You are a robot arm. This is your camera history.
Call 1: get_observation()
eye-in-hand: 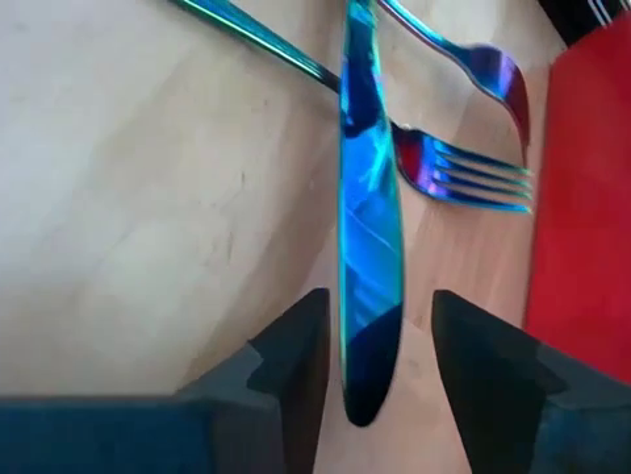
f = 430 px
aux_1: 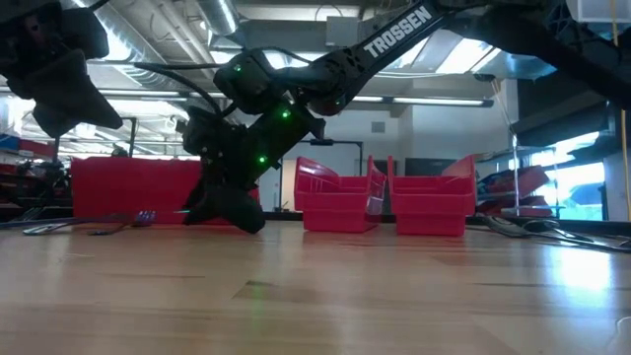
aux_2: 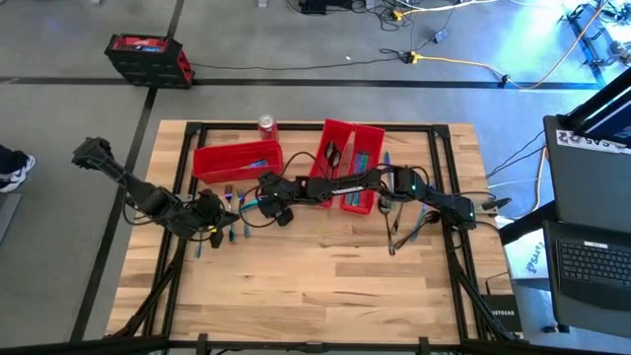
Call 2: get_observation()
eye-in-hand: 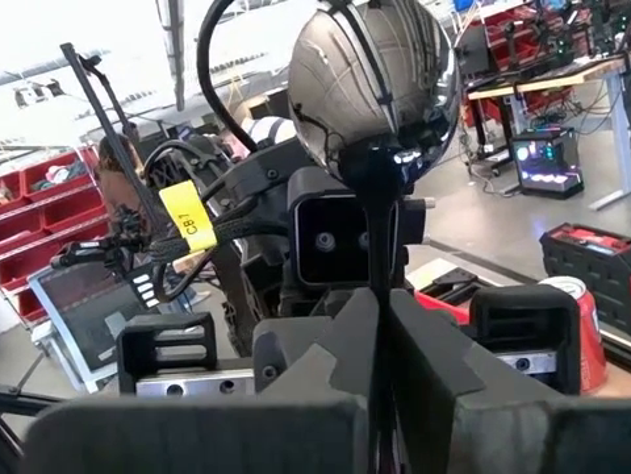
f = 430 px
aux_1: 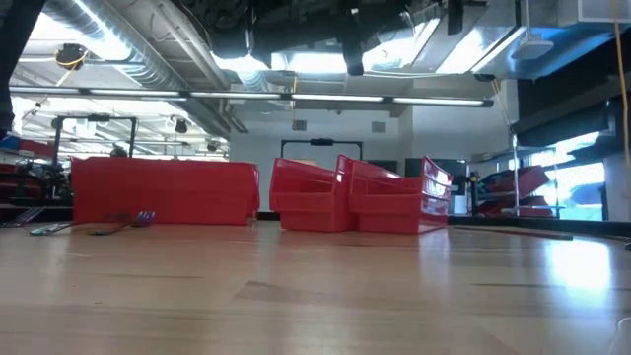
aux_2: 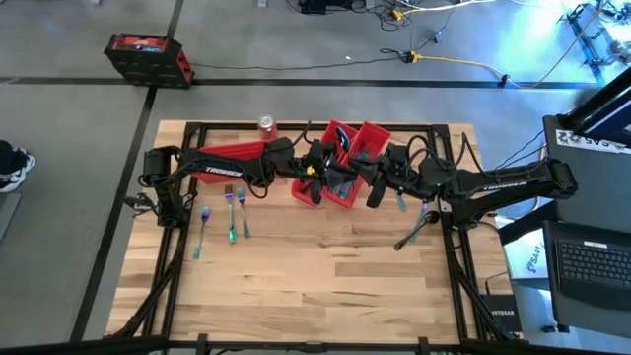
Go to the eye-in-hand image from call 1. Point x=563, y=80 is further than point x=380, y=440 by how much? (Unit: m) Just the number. 0.104
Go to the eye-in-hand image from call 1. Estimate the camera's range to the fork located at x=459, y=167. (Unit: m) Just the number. 0.135
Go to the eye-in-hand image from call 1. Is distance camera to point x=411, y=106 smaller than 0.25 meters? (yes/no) Yes
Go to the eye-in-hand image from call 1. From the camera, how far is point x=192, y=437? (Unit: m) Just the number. 0.035
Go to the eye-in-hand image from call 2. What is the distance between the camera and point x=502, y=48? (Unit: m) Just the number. 3.436
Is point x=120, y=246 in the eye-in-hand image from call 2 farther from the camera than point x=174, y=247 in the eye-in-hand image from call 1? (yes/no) Yes
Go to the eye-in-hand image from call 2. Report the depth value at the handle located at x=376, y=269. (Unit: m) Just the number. 0.101
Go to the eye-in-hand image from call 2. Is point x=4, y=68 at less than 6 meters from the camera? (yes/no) Yes
